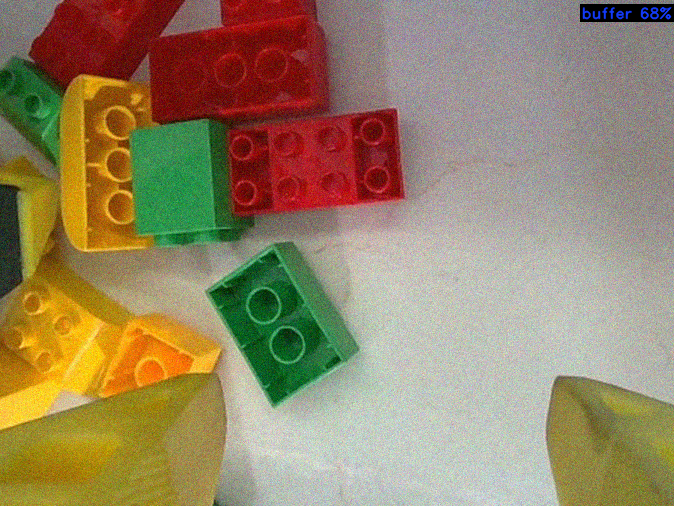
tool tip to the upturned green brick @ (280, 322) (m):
0.126
